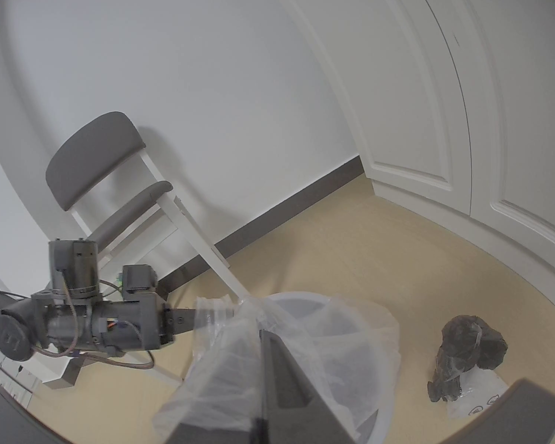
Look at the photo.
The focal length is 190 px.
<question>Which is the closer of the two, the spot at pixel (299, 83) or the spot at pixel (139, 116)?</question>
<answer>the spot at pixel (139, 116)</answer>
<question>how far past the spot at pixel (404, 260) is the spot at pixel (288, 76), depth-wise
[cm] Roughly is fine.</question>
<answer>22 cm</answer>
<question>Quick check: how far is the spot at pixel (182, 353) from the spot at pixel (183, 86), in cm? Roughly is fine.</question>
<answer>96 cm</answer>
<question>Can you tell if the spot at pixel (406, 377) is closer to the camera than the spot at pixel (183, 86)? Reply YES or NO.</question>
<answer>YES</answer>
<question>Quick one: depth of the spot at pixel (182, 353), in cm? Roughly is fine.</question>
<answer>50 cm</answer>
